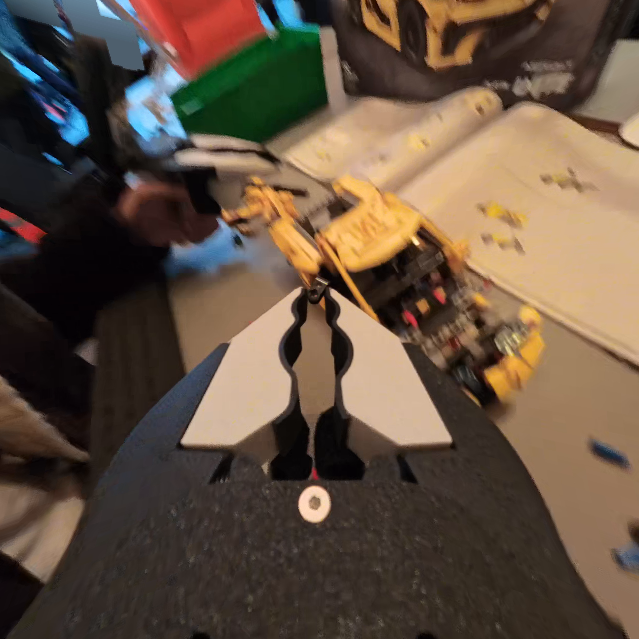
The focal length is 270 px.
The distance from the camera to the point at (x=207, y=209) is 31cm.
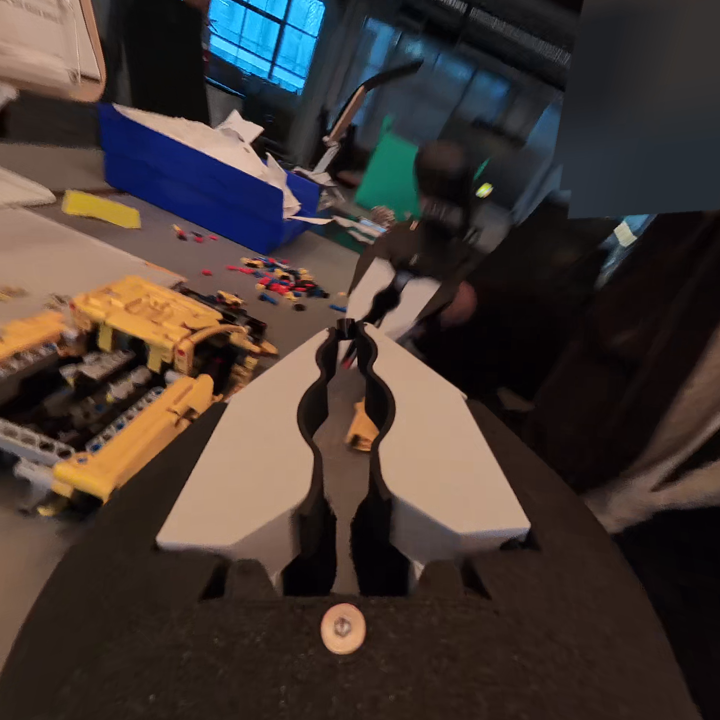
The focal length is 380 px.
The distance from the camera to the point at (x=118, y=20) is 63cm.
